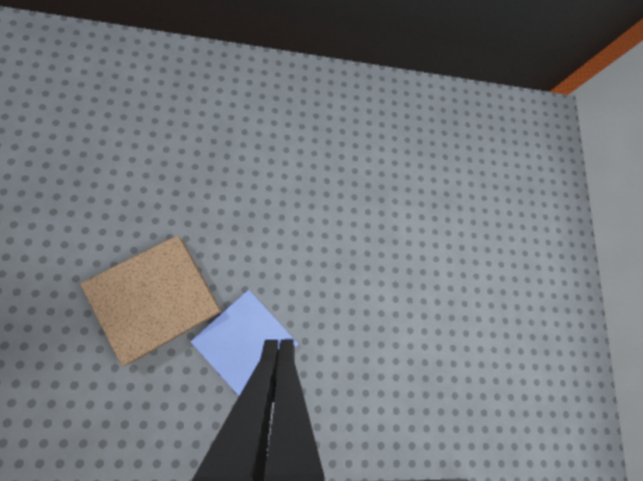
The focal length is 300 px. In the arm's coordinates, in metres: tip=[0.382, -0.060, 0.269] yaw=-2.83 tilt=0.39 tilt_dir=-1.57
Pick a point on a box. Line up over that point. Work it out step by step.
Box: at (150, 299)
Going straight down, the gripper lands at: (268, 330)
Offset right in the picture ≈ -0.138 m
Offset up in the picture ≈ 0.041 m
Picture right, in the arm's axes = (cos(yaw), sin(yaw)) = (cos(-2.83), sin(-2.83)) = (-0.952, -0.307)
Picture up, in the arm's axes = (-sin(yaw), cos(yaw)) = (0.307, -0.952)
Move = offset right * picture right + offset up * picture up = -0.138 * (-0.952, -0.307) + 0.041 * (0.307, -0.952) = (0.144, 0.003) m
New position = tip + move = (0.382, -0.060) + (0.144, 0.003) = (0.526, -0.057) m
Length of the move = sqrt(0.144^2 + 0.003^2) = 0.144 m
Lined up before moving (within 0.02 m)? 0.144 >= 0.02, so no
